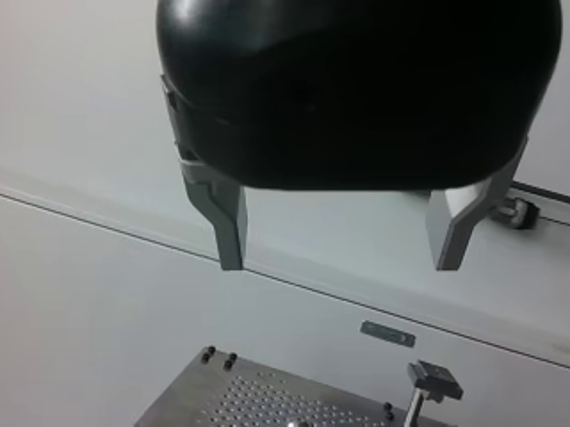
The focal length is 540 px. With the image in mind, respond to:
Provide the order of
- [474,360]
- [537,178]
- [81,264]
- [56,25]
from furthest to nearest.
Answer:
[56,25] > [537,178] > [81,264] > [474,360]

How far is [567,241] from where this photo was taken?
4.335ft

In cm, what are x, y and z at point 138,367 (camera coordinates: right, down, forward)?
(-33.1, 34.7, 122.1)

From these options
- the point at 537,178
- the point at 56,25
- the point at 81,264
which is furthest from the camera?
the point at 56,25

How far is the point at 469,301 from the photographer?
4.454 ft

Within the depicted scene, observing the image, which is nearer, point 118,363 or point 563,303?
point 118,363

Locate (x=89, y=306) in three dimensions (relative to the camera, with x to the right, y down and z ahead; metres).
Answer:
(-0.438, 0.211, 1.226)

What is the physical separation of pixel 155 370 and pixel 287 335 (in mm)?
311

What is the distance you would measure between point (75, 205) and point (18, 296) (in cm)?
24.0

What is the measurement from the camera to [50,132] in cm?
148.6

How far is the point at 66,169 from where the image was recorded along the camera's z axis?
4.869ft

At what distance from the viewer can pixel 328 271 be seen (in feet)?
4.386

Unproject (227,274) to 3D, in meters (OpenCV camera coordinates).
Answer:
(-0.126, 0.135, 1.182)

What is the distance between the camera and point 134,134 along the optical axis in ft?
4.766

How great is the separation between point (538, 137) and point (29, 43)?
1332 millimetres

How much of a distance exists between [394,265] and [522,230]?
316mm

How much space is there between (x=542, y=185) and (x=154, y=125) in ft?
3.270

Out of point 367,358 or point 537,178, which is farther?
point 537,178

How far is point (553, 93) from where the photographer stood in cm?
129.9

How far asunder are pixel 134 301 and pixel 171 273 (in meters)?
0.109

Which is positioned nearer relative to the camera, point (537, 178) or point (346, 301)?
point (346, 301)

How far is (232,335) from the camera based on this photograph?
46.77 inches

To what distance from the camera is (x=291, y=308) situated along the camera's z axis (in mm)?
1168
